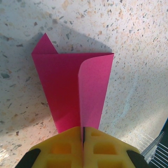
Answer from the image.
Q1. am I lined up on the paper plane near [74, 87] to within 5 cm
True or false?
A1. True.

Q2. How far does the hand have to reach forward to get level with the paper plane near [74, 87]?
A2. About 1.4 cm.

